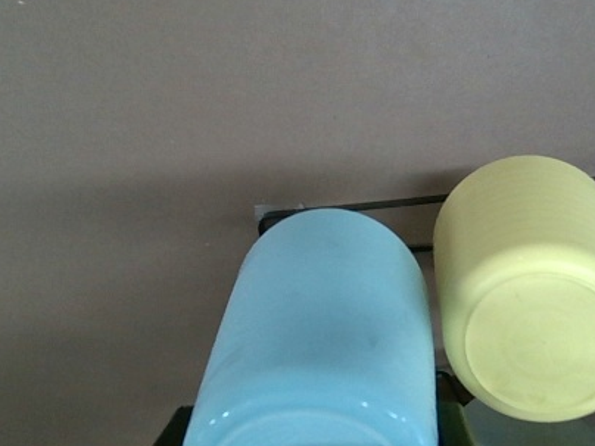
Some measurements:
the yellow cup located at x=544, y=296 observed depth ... 5.9 inches
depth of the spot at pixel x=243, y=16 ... 11.6 inches
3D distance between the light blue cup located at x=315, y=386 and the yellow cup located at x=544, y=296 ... 2.9 inches
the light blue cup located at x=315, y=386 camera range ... 4.7 inches
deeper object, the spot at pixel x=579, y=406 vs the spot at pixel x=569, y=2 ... the spot at pixel x=569, y=2
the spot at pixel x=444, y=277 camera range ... 7.0 inches
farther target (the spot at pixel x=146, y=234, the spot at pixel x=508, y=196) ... the spot at pixel x=146, y=234
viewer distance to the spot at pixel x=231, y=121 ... 12.1 inches
